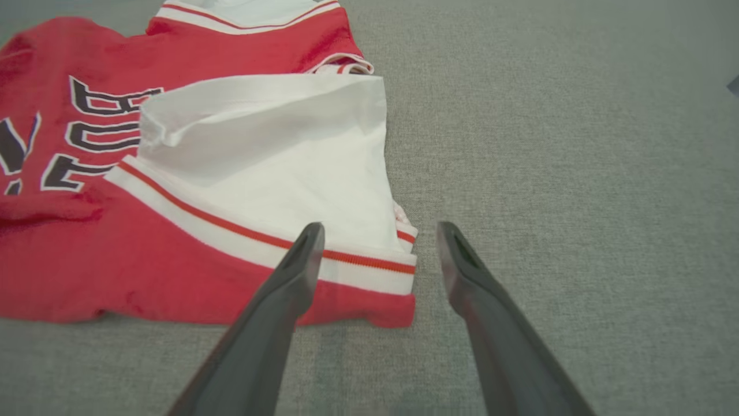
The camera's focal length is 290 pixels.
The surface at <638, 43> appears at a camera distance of 25 centimeters.
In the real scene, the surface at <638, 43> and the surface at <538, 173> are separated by 21 centimeters, point to point.
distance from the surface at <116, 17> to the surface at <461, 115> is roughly 36 centimeters
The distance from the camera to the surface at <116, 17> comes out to 28 centimeters.
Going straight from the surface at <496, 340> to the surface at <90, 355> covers 17 centimeters.
